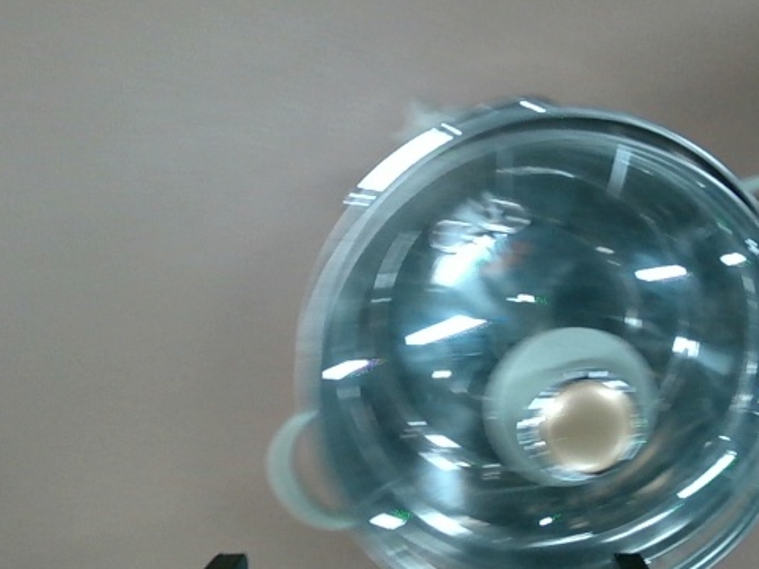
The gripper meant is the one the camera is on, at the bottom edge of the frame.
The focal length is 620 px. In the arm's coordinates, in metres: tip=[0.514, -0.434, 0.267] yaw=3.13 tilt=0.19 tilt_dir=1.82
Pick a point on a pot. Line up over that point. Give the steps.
Pot: at (560, 408)
Going straight down, the gripper lands at: (434, 363)
Gap right in the image ≈ 0.052 m
Gap up in the image ≈ 0.008 m, after correcting for the viewing angle (in raw pixels, the point is below the landing spot)
Image right, in the arm's axes = (cos(yaw), sin(yaw)) = (cos(3.13), sin(3.13)) = (-1.000, 0.012)
Image up, in the arm's axes = (-sin(yaw), cos(yaw)) = (-0.012, -1.000)
Move = gap right × image right + gap up × image up = 0.052 × (-1.000, 0.012) + 0.008 × (-0.012, -1.000) = (-0.052, -0.007) m
New position = tip + move = (0.514, -0.434) + (-0.052, -0.007) = (0.462, -0.441) m
Length of the move = √((-0.052)² + (-0.007)²) = 0.052 m
Lined up before moving (within 0.02 m)? 0.052 ≥ 0.02, so no
